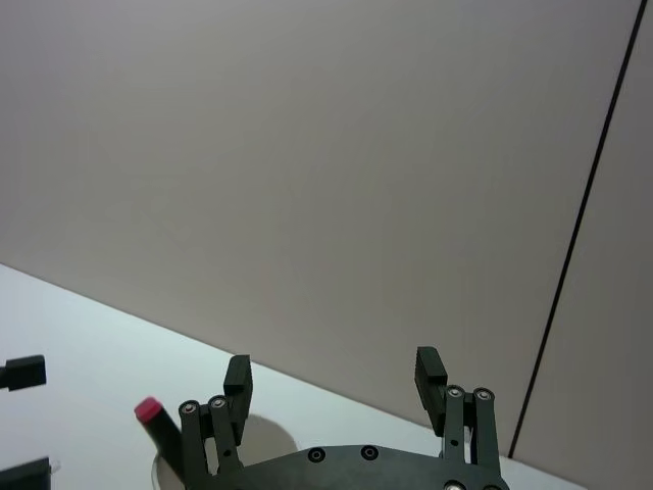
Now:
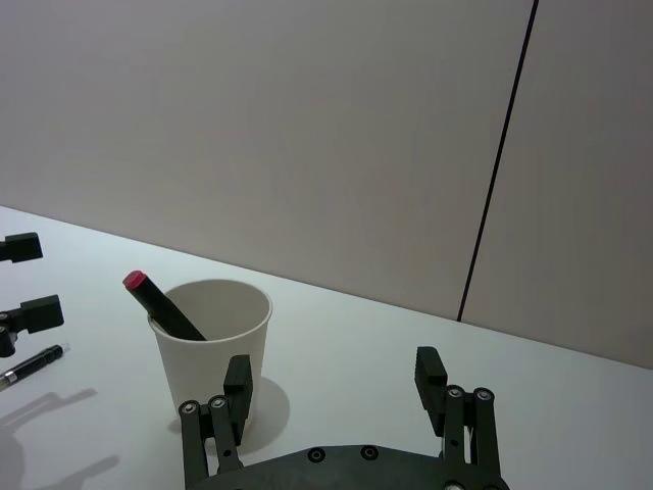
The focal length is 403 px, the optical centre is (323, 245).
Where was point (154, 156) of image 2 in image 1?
[188, 241]
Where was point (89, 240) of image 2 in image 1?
[109, 320]
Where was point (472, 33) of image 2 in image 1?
[544, 145]
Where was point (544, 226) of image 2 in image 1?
[627, 362]
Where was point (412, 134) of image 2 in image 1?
[470, 244]
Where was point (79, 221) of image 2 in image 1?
[103, 297]
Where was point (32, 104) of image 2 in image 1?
[76, 180]
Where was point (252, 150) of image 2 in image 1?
[291, 245]
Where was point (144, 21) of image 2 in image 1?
[196, 111]
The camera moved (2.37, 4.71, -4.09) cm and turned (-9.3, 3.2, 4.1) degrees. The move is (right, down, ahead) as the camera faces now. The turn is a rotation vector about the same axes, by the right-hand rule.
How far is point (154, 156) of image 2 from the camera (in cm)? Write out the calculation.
Same point in image 1: (188, 241)
Lens distortion: small
Without the rotation = (188, 241) rotated by (9.3, -3.2, -4.1) degrees = (158, 185)
Shift in y = 185 − 156 = 29 px
Pixels from centre = 185 − 245 = -60 px
Depth = (focal length × move down − pixels from centre × move ahead) ÷ shift = (403 × 4.71 − (-60) × (-4.09)) ÷ 29 = (1898.13 − 245.4) ÷ 29 = 1652.73 ÷ 29 = 57.0 cm
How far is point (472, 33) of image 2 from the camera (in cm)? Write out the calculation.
Same point in image 1: (544, 145)
Lens distortion: small
Without the rotation = (544, 145) rotated by (9.3, -3.2, -4.1) degrees = (517, 60)
Shift in x = 517 − 472 = 45 px
Pixels from centre = 517 − 323 = 194 px
Depth = (focal length × move right − pixels from centre × move ahead) ÷ shift = (403 × 2.37 − 194 × (-4.09)) ÷ 45 = (955.11 − (-793.46)) ÷ 45 = 1748.57 ÷ 45 = 38.9 cm
